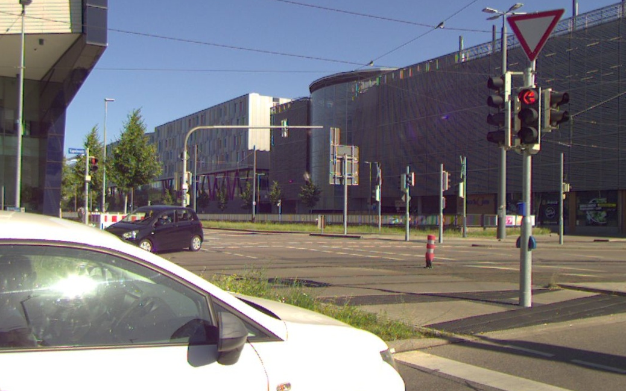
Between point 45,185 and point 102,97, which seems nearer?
point 45,185

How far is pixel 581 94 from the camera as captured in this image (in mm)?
69734

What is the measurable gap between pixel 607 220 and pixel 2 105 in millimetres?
61170

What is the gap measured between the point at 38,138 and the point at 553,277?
2822cm

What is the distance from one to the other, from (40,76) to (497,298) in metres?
30.2

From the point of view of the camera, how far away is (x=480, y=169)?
8080 centimetres

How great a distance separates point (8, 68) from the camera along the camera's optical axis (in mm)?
30315

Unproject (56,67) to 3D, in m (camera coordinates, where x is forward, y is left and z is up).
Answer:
(30.38, 13.70, 6.58)

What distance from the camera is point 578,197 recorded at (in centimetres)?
7040

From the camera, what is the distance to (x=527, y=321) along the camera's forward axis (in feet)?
25.6

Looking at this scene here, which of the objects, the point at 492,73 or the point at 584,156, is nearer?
the point at 492,73

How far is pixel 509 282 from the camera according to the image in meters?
11.8

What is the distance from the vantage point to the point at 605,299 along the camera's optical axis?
9985mm

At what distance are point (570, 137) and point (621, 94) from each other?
670 cm

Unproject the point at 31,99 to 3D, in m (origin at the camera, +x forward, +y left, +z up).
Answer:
(32.14, 16.02, 5.27)

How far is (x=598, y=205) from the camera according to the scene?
225 feet

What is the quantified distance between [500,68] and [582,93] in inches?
2881

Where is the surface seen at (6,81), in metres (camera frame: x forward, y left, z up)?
(31.40, 17.10, 6.17)

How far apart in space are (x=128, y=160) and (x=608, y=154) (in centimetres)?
5309

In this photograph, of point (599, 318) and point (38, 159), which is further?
point (38, 159)

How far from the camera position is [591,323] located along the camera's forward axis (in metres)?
7.97

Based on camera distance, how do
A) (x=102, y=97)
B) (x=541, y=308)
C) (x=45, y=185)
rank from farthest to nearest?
(x=102, y=97), (x=45, y=185), (x=541, y=308)

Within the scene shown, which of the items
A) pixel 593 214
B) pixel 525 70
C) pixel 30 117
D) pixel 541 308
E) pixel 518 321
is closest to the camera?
pixel 518 321
